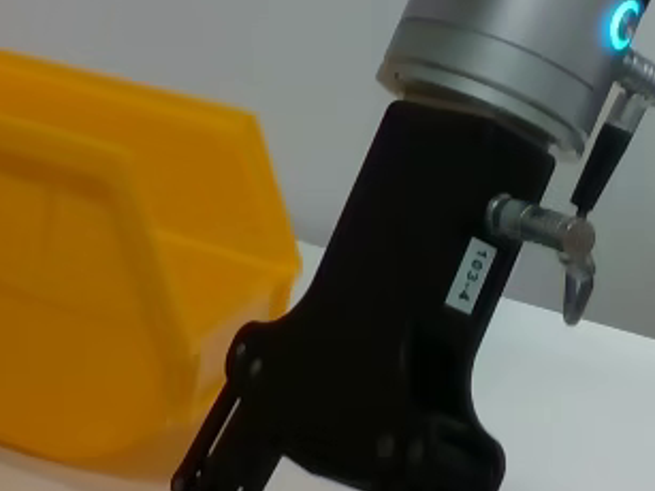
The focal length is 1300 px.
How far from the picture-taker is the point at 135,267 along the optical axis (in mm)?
436

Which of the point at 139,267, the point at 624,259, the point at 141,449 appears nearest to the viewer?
the point at 139,267

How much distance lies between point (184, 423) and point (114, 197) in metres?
0.085

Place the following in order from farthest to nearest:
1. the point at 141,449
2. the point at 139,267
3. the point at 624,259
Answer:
the point at 624,259 → the point at 141,449 → the point at 139,267

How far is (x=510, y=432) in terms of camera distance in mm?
603

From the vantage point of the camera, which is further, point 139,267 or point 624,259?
point 624,259

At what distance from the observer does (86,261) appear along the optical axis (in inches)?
17.36

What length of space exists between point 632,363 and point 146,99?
34.0 centimetres

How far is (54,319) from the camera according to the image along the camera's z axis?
451mm

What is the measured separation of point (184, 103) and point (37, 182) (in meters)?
0.130

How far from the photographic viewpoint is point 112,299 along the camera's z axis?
442 millimetres

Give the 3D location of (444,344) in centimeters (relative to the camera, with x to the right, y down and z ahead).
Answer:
(2.9, 2.4, 32.7)

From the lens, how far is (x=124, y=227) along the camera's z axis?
1.420ft

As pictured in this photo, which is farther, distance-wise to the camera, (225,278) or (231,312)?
(225,278)

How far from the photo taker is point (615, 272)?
2634mm

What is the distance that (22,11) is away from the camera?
2.880 ft

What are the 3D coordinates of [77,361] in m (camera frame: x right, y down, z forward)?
(-0.087, 0.041, 0.453)

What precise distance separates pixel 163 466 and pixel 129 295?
0.267 feet

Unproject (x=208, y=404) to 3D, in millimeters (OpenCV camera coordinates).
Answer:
(-44, 58, 480)

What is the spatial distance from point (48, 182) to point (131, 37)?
452 mm

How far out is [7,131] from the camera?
0.433 m

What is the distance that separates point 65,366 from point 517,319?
1.284ft

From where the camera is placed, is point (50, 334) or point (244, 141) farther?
point (244, 141)
